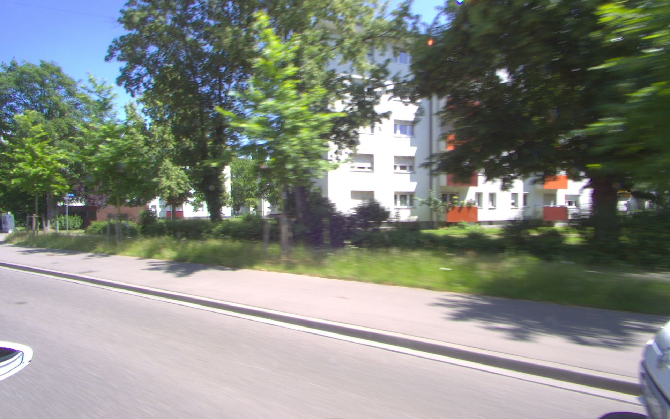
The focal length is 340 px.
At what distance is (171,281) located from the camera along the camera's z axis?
7.29m

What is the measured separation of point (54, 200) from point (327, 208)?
28795 millimetres

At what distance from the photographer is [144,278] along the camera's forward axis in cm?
776

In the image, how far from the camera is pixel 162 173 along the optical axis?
22774 mm

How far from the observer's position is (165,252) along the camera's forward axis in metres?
10.9

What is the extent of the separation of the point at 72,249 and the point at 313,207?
9.75m

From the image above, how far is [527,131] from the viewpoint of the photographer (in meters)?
9.62

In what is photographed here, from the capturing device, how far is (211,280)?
24.3ft

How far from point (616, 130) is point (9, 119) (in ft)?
119

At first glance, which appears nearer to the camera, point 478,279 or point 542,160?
point 478,279

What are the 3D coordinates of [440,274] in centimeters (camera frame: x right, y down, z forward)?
(203, 110, 662)

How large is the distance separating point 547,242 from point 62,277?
493 inches

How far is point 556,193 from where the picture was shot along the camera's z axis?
31242 mm

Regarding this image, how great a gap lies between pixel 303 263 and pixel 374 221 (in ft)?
17.3

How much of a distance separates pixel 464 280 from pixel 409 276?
3.40 ft

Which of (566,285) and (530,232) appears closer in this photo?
(566,285)

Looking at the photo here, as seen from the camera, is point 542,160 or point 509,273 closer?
point 509,273

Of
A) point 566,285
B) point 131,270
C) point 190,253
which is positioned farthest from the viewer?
point 190,253

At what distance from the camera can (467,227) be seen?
2599 cm

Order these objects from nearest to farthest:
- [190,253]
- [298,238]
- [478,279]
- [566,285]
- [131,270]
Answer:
[566,285]
[478,279]
[131,270]
[190,253]
[298,238]

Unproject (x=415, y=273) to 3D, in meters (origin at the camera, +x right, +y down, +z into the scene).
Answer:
(1.64, 1.13, 6.97)

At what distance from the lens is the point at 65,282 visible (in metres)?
7.86

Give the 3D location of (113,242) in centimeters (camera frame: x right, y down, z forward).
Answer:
(-903, 105, 1396)
